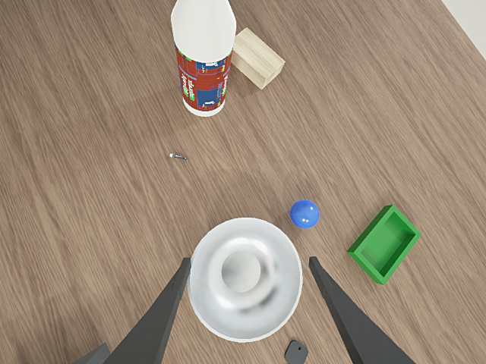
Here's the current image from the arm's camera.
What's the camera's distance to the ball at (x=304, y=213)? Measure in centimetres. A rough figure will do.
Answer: The depth is 30 cm.
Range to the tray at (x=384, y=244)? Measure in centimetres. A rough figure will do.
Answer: The depth is 35 cm.
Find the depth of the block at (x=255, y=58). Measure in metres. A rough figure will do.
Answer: Estimated at 0.36 m.
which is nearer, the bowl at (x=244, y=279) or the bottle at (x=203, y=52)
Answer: The bottle, I think.
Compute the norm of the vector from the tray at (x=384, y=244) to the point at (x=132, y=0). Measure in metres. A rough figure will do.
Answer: It comes to 0.55 m.
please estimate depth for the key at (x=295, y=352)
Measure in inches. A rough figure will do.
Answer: It's 12 in away.
